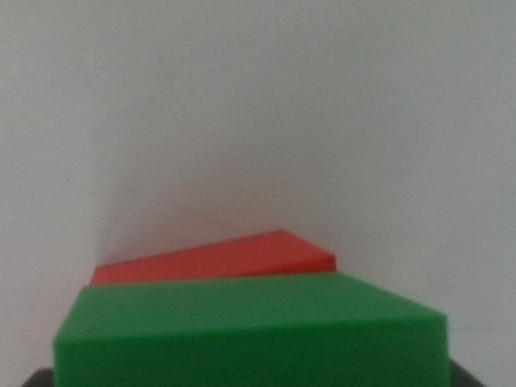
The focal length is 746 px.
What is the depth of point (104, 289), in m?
0.159
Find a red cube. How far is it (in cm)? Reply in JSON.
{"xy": [220, 257], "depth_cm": 18.3}
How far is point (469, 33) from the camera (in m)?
0.194
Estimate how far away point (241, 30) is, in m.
0.184
